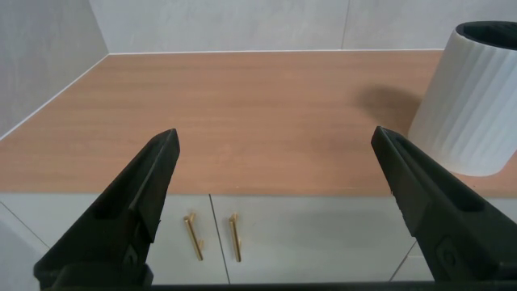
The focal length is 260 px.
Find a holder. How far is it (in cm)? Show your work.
Location: (472, 97)
Endpoints: (462, 23), (462, 174)
Apparent span = 174 − 23 = 151 px
Real span ≈ 22.5 cm
Depth = focal length × real span / apparent span = 260 × 22.5 / 151 = 38.7 cm
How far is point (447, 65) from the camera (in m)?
0.376
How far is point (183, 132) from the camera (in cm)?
52.2
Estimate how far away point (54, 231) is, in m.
0.547
